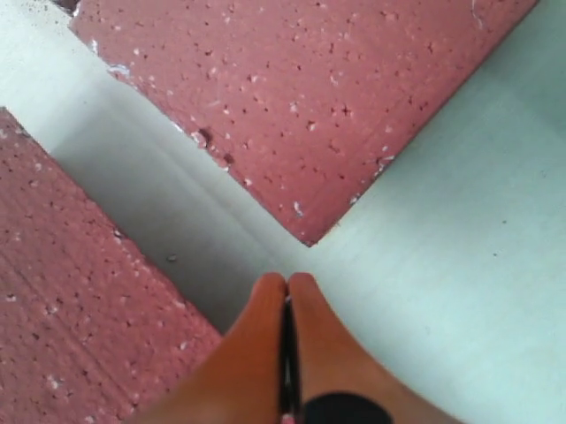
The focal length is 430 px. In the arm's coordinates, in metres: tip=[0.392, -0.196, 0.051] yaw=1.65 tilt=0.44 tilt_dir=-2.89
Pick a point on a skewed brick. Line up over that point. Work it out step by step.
Skewed brick: at (72, 301)
Going straight down, the gripper lands at: (296, 280)
Error right in the image ≈ -0.065 m
Error up in the image ≈ -0.001 m
Image right, in the arm's axes = (cos(yaw), sin(yaw)) = (cos(1.65), sin(1.65)) = (-0.079, 0.997)
Image up, in the arm's axes = (-sin(yaw), cos(yaw)) = (-0.997, -0.079)
Move = error right · image right + error up · image up = -0.065 · (-0.079, 0.997) + (-0.001) · (-0.997, -0.079) = (0.006, -0.065) m
New position = tip + move = (0.392, -0.196) + (0.006, -0.065) = (0.398, -0.261) m
Length of the move = √(0.006² + (-0.065)²) = 0.065 m
Lined up to begin with (within 0.02 m)? 0.065 ≥ 0.02, so no
